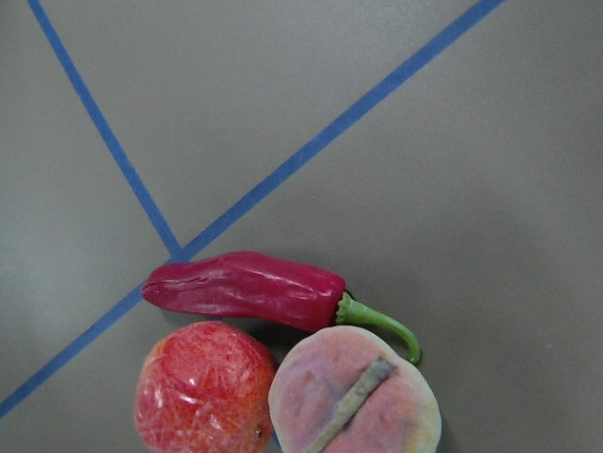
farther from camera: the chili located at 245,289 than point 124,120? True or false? false
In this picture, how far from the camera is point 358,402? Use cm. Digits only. 19.0
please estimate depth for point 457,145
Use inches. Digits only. 9.8
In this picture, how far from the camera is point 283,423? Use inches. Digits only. 8.0
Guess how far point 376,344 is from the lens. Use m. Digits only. 0.208
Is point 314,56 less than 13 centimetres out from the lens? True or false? false
